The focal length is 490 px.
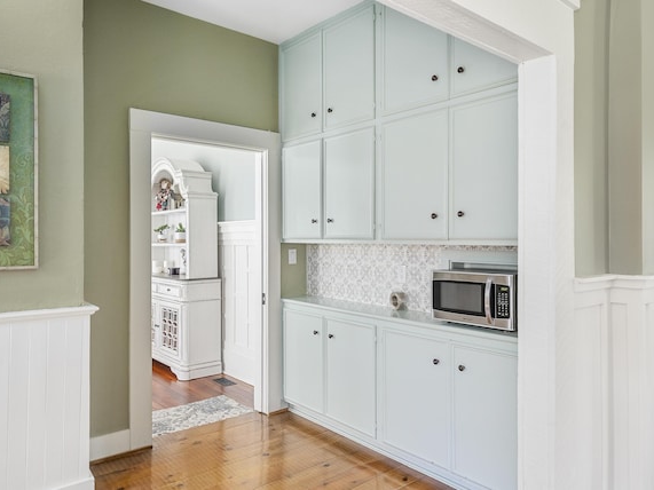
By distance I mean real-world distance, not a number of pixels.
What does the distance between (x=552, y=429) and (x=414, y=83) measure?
77.4 inches

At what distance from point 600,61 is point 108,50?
9.29 ft

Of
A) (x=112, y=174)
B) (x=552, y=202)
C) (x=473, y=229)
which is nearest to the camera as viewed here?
(x=552, y=202)

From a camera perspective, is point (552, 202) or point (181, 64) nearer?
point (552, 202)

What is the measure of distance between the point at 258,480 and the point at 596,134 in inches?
101

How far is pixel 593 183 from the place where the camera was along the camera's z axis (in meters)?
2.31

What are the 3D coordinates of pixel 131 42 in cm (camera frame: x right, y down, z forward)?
(-130, -134, 319)

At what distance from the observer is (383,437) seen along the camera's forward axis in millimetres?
3059

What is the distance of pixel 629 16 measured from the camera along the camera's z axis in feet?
7.46

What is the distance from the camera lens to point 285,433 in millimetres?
3485

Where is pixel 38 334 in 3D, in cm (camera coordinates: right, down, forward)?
(-130, 40, 216)

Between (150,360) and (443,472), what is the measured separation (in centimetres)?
198

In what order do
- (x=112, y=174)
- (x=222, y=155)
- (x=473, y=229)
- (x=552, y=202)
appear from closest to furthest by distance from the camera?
(x=552, y=202) → (x=473, y=229) → (x=112, y=174) → (x=222, y=155)

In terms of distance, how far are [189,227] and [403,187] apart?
265 centimetres

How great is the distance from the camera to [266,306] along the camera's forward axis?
3845 millimetres

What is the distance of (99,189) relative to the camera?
3.06 meters

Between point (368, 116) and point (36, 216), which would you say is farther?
point (368, 116)

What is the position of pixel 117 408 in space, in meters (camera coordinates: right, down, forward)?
(-1.35, 1.05, 3.12)

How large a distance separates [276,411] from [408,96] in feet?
8.38

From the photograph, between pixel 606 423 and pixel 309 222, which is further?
pixel 309 222

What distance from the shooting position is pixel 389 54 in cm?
304

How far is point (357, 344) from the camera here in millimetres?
3228

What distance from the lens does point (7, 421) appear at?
209 cm
